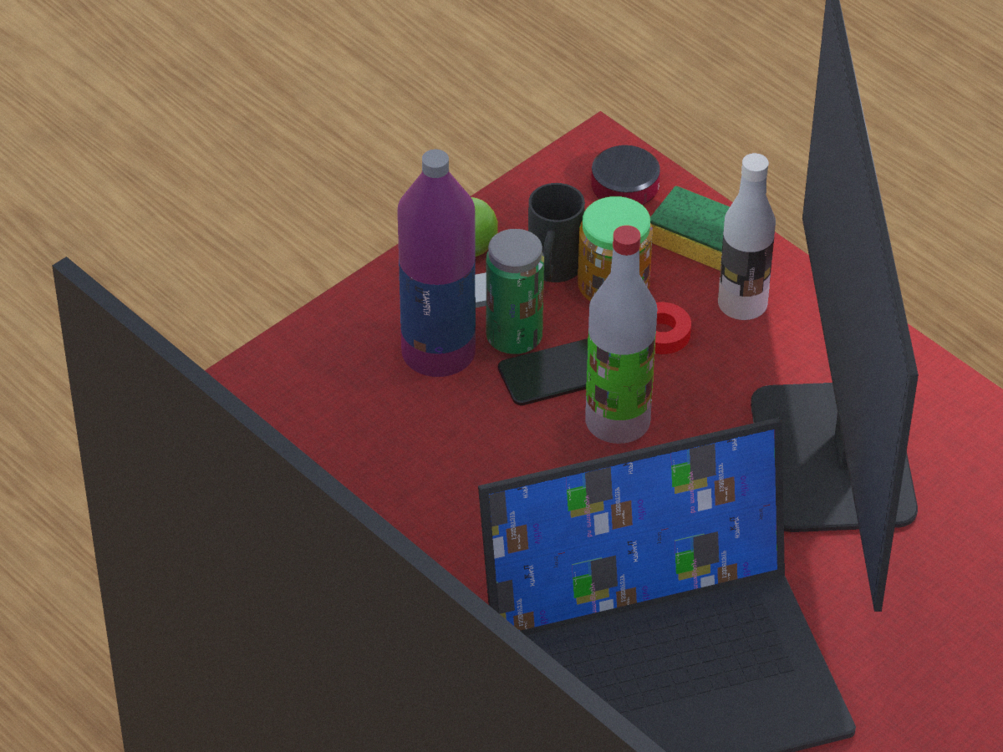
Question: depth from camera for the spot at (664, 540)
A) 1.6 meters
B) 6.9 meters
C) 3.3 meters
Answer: C

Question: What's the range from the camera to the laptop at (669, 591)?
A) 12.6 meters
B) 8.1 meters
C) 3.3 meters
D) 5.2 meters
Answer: C

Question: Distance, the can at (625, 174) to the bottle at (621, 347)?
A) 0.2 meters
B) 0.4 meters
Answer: B

